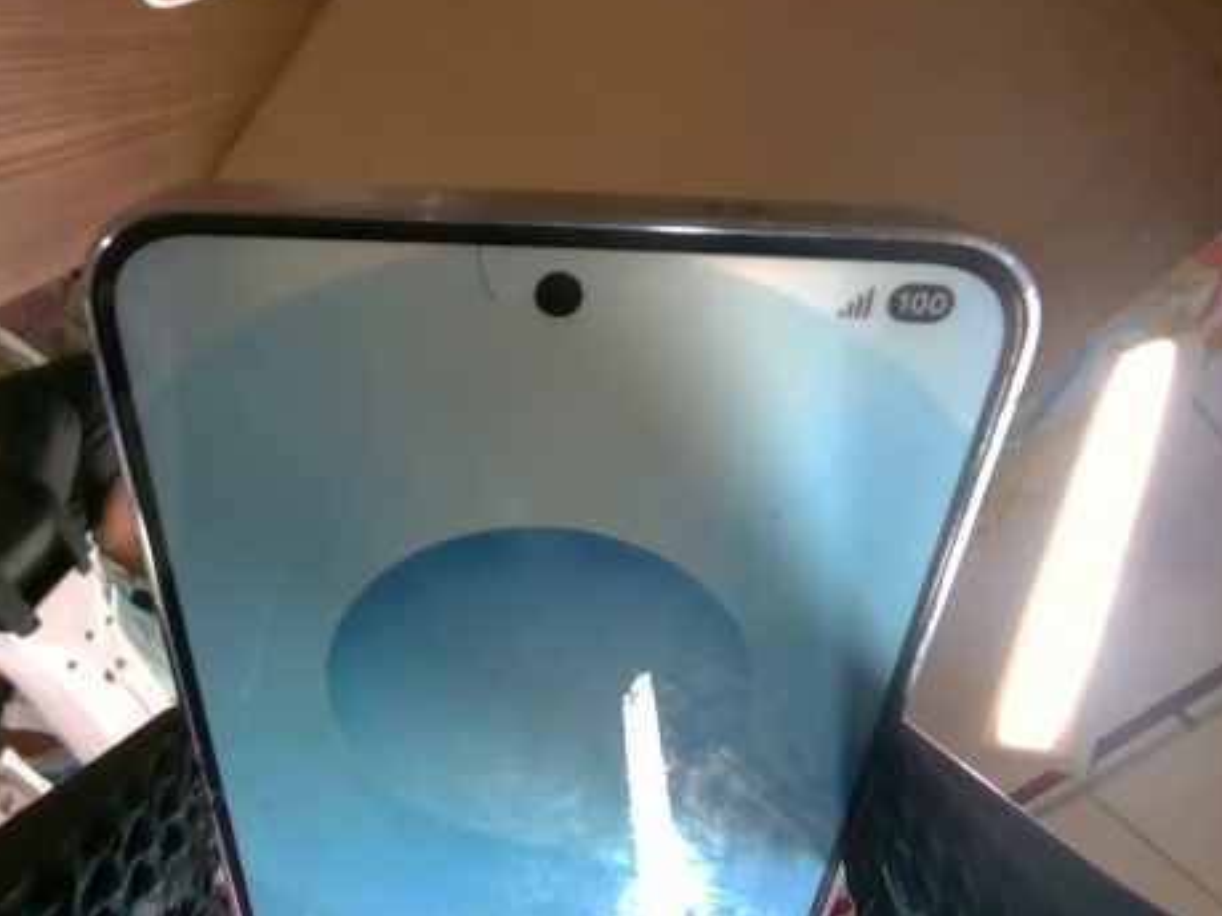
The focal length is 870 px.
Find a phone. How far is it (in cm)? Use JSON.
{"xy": [560, 443], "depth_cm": 7.0}
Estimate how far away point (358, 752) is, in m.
0.086
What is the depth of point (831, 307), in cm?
6.5
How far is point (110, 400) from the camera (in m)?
0.069
